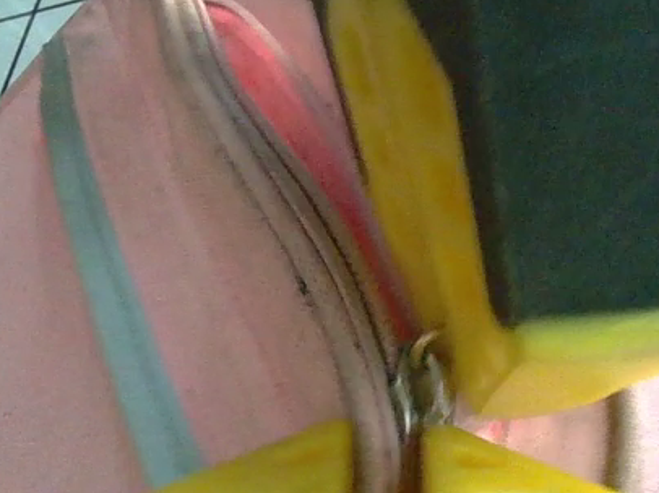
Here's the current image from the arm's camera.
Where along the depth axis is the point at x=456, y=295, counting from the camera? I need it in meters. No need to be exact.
0.07 meters
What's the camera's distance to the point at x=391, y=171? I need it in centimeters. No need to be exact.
9 centimeters
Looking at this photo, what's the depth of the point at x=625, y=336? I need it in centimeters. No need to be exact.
6 centimeters
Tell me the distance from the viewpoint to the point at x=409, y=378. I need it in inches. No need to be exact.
4 inches
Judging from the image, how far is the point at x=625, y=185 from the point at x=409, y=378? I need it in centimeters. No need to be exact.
5 centimeters
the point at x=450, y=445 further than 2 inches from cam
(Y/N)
Y
